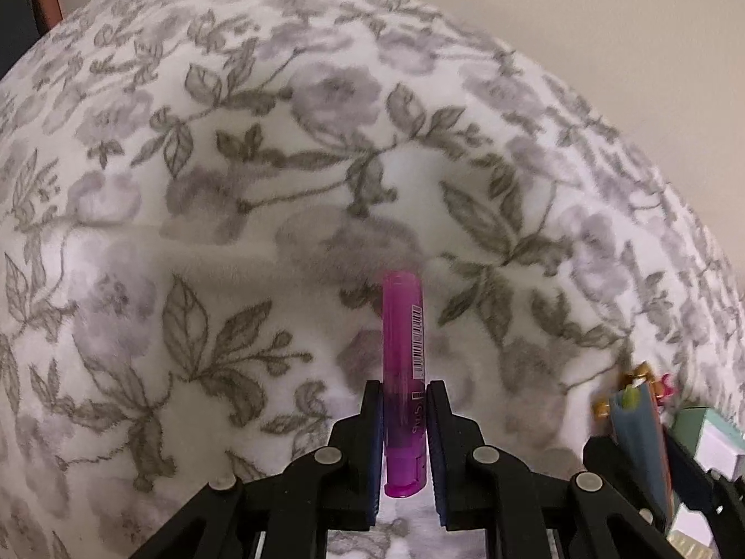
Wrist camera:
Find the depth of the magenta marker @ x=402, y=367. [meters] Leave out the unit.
0.11
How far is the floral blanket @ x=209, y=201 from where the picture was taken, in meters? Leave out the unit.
0.16
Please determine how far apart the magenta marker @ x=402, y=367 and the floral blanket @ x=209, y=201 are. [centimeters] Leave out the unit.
13
